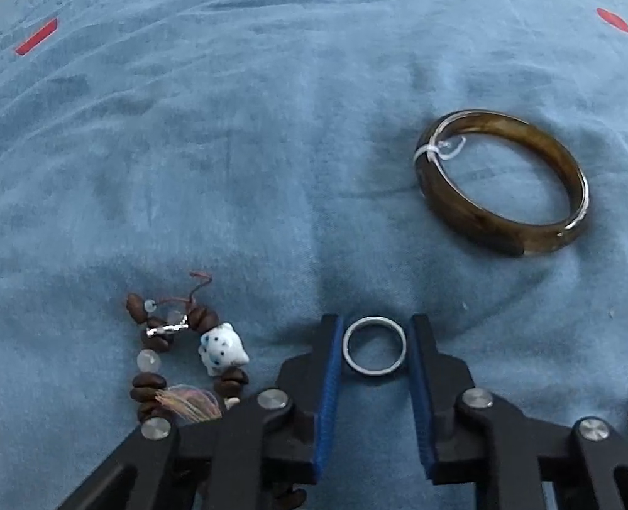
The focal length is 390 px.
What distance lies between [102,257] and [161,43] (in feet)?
0.454

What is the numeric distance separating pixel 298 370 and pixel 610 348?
10.5 centimetres

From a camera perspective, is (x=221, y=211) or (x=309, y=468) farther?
(x=221, y=211)

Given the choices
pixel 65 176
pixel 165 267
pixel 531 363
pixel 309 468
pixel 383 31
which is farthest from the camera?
pixel 383 31

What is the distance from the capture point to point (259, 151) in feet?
0.479

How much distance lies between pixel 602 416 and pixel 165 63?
251 millimetres

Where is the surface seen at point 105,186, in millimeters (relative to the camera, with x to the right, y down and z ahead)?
(-87, -26, 142)

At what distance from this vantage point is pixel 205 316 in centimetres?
11.7

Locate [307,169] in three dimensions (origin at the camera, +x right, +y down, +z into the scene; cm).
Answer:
(-0.3, -3.2, 14.1)

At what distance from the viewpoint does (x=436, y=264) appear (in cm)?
12.2

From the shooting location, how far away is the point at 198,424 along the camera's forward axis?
0.269 ft

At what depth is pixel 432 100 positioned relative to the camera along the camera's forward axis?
0.159 metres

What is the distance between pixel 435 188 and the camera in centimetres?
12.9

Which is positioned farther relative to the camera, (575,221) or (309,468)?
(575,221)

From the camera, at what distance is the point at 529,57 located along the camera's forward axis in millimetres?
186

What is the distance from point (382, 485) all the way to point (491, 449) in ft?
0.149

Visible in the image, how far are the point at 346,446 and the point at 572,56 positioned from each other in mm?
268

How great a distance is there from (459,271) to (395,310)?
0.025 m

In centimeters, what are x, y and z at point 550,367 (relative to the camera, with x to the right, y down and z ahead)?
(7.4, 3.8, 10.3)

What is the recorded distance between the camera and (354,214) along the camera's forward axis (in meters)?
0.132

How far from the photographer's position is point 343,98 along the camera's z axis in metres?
0.159

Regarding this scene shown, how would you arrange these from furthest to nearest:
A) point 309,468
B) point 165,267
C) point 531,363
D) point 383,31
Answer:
point 383,31
point 165,267
point 531,363
point 309,468

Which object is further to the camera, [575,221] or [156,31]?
[156,31]
